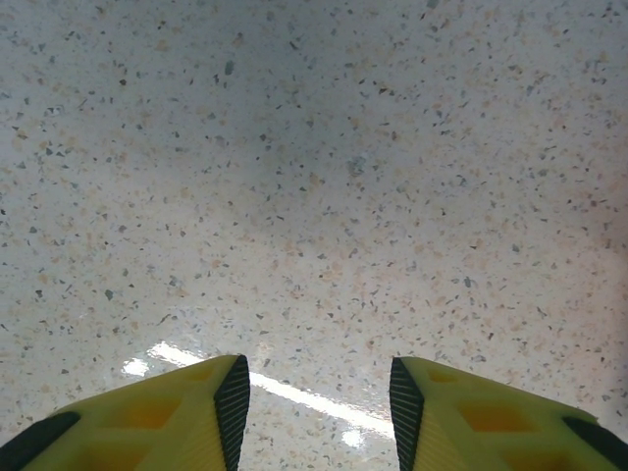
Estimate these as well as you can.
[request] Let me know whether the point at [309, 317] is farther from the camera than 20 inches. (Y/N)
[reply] N.
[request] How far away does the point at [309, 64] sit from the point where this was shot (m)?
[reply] About 0.152 meters.
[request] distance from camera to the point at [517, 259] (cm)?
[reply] About 17.2 centimeters.
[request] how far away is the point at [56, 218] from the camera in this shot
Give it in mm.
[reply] About 153 millimeters.
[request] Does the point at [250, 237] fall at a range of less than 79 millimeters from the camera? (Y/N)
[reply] N.
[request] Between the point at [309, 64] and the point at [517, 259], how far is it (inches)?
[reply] About 4.9 inches.
